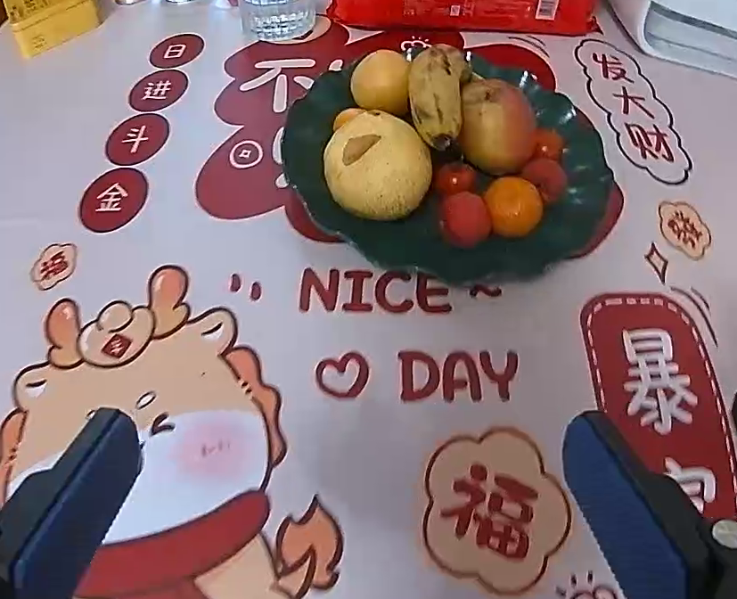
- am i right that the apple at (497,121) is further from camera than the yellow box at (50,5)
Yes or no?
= no
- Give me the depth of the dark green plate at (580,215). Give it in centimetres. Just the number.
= 34.7
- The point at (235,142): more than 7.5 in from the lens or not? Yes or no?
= yes
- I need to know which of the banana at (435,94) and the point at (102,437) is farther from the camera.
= banana at (435,94)
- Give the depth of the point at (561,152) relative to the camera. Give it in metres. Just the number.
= 0.385
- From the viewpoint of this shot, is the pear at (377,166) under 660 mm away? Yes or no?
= yes
